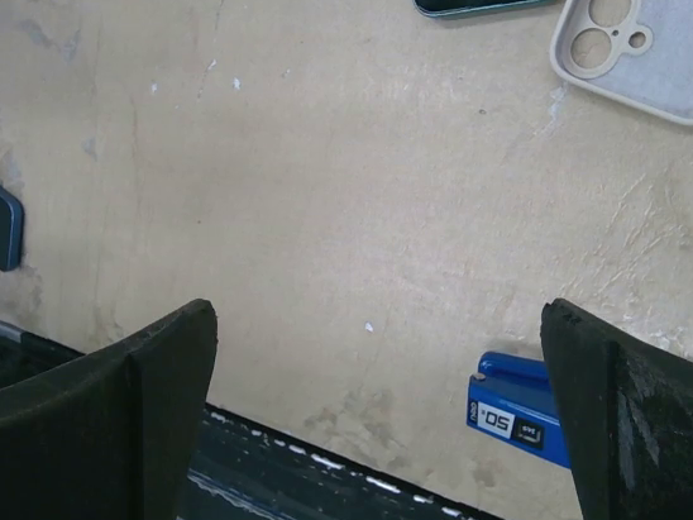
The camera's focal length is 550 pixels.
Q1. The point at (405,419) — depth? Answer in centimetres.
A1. 32.9 centimetres.

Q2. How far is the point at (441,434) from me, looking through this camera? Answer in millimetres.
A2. 318 millimetres.

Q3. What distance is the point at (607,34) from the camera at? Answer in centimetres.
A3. 22.2 centimetres.

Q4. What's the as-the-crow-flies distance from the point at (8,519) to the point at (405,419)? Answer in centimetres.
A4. 27.8 centimetres.

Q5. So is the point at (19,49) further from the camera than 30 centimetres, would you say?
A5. Yep.

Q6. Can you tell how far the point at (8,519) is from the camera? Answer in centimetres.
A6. 7.0 centimetres.

